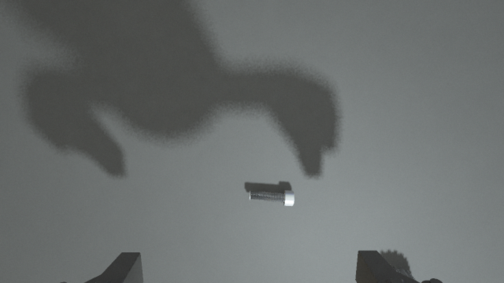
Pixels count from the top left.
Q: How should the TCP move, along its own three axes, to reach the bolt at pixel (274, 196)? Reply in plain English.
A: The bolt at pixel (274, 196) is 1.5 centimetres right, 1.7 centimetres up and 4.1 centimetres forward.
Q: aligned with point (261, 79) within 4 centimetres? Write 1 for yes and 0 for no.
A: 0
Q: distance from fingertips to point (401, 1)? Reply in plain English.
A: Looks like 15.6 centimetres.
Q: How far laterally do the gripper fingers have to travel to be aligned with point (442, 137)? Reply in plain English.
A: Probably 11.5 centimetres right.
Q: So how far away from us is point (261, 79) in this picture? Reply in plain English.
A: That's 16.0 centimetres.
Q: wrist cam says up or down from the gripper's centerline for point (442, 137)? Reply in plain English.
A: That's a move up.
